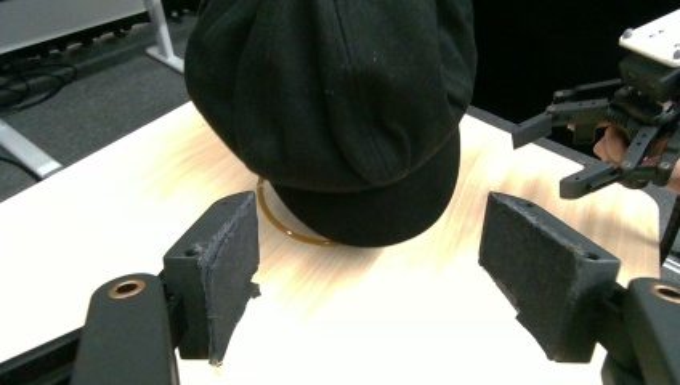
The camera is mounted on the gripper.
1. From where the camera sits, does pixel [486, 60] lie nearer than pixel [85, 259]?
No.
2. How much is the distance from pixel [85, 259] to pixel [231, 182]? (Unit: mm)
155
3. Identify the one closer to the camera: pixel [430, 23] or pixel [445, 299].
pixel [430, 23]
4. By what amount is pixel [231, 182] deeper than pixel [295, 345]? (Unit: mm)
110
5. Find the depth of pixel [262, 37]. (Unit: mm)
204
6. Could you work out the distance between pixel [262, 37] and pixel [430, 23]? (Unit: mm)
100
